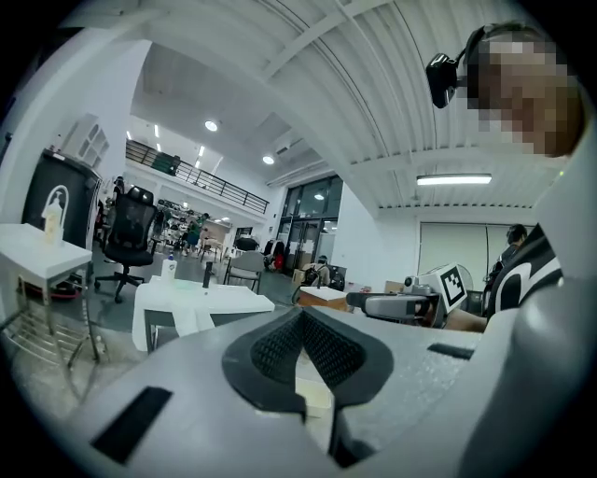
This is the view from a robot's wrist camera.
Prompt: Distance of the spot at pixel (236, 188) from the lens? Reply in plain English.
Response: Seen from the camera, the spot at pixel (236, 188) lies at a depth of 6.680m.

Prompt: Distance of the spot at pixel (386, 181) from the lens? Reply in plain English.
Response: Seen from the camera, the spot at pixel (386, 181) lies at a depth of 2.747m.

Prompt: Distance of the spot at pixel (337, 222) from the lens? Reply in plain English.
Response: Seen from the camera, the spot at pixel (337, 222) lies at a depth of 5.135m.

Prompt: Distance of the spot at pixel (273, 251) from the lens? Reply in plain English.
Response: Seen from the camera, the spot at pixel (273, 251) lies at a depth of 6.226m.

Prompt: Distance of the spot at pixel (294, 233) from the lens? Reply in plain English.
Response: Seen from the camera, the spot at pixel (294, 233) lies at a depth of 6.464m.

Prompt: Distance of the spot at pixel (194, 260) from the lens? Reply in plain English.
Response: Seen from the camera, the spot at pixel (194, 260) lies at a depth of 3.534m.

